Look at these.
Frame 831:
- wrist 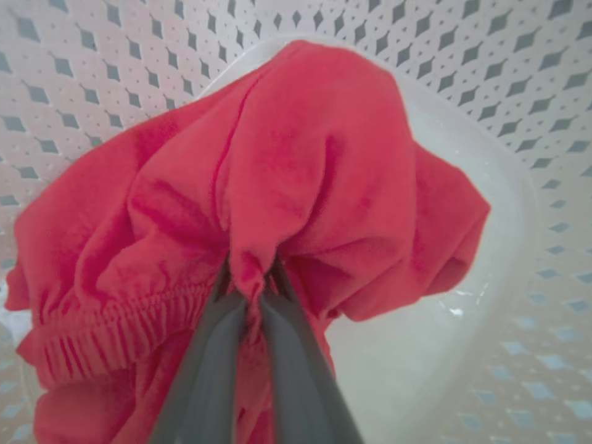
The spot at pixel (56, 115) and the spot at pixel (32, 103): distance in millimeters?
10 millimeters
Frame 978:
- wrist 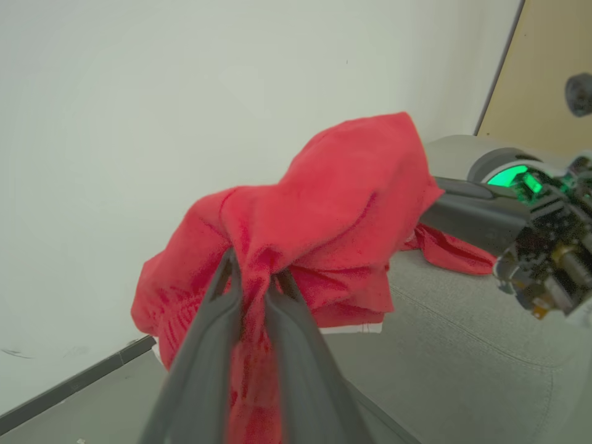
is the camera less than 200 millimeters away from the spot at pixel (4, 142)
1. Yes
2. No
2
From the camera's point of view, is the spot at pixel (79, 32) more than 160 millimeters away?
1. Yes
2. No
1
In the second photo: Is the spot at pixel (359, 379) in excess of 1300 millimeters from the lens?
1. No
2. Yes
1
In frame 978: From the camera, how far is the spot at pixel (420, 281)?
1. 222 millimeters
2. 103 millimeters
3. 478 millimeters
3
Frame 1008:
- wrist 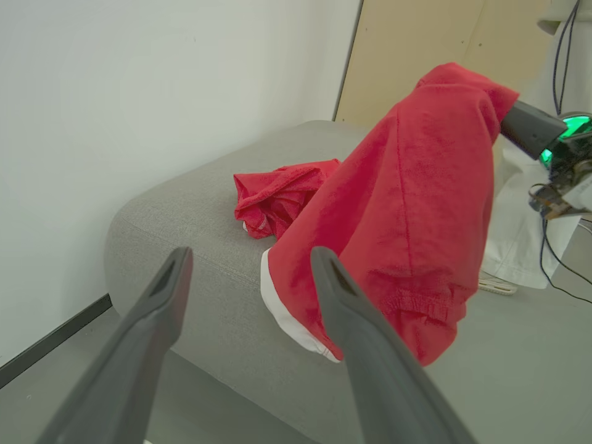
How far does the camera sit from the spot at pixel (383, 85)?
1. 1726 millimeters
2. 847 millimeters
1
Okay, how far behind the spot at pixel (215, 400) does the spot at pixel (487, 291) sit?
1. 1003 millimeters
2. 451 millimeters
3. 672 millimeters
2
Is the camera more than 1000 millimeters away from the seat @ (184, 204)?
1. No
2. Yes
1
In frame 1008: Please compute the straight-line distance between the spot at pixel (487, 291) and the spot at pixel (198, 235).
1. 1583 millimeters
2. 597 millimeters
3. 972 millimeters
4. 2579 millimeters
3
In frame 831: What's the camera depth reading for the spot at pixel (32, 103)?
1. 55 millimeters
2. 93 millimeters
2
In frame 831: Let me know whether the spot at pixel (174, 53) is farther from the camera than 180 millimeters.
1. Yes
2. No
2
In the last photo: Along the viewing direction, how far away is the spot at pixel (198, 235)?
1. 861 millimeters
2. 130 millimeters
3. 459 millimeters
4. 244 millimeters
3
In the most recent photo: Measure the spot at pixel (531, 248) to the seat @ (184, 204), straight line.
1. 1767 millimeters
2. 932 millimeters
2
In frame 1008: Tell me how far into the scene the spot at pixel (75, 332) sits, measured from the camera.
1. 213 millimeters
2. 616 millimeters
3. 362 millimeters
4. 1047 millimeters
2
